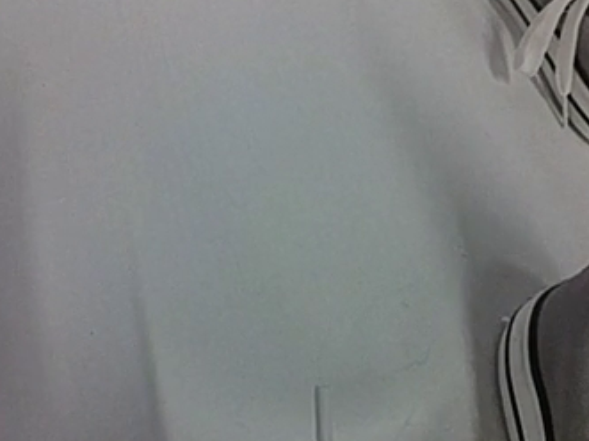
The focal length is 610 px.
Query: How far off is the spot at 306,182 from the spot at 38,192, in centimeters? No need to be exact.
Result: Roughly 11 cm.
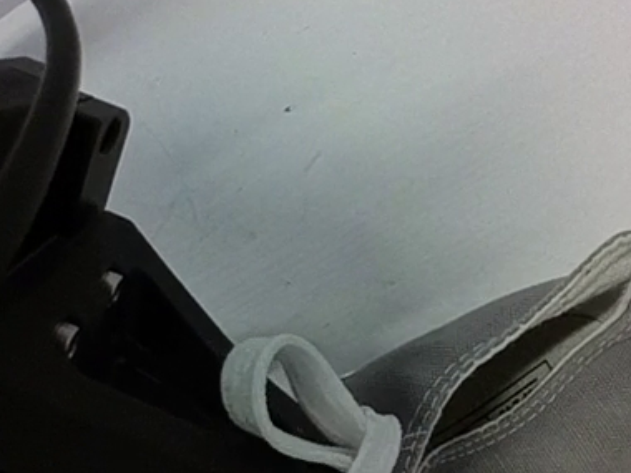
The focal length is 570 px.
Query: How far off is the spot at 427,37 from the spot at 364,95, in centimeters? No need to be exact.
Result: Roughly 5 cm.
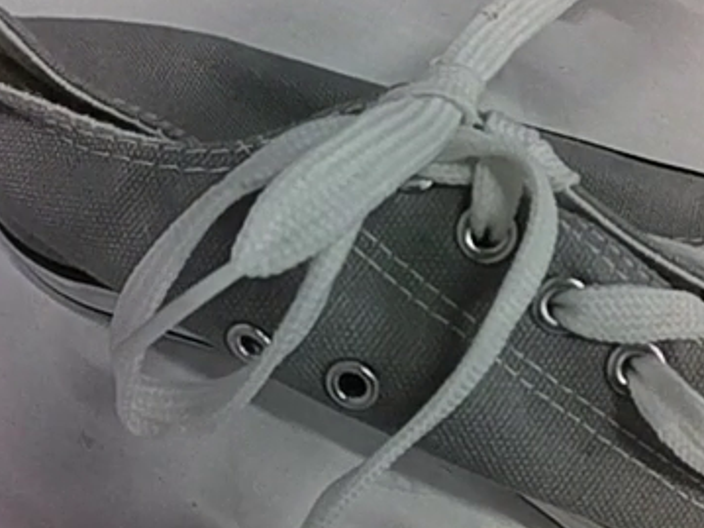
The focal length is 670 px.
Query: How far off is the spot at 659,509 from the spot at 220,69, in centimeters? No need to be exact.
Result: Roughly 12 cm.
